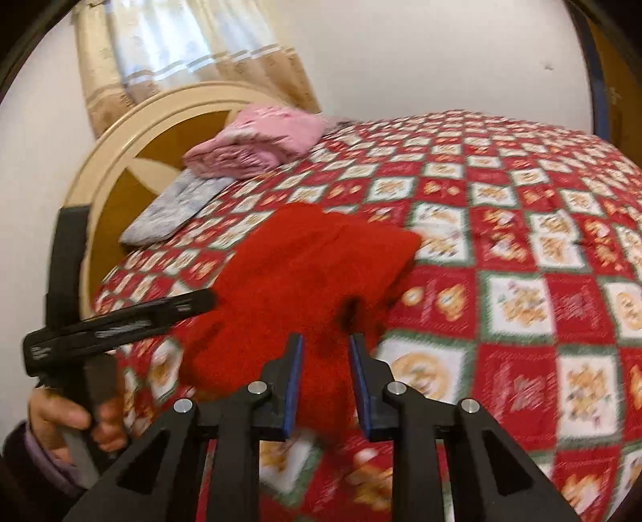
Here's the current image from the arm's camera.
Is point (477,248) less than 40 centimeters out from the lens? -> yes
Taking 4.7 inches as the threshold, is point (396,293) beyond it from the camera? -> yes
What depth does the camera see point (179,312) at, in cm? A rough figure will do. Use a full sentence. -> The camera is separated from point (179,312) by 14 centimeters.
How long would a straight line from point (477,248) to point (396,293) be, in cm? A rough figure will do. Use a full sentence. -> The vector from point (477,248) to point (396,293) has a length of 13 centimeters.
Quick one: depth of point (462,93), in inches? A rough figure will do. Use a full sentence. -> From where the picture was taken, point (462,93) is about 49 inches away.
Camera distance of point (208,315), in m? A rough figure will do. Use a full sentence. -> From the viewpoint of this photo, point (208,315) is 0.21 meters away.
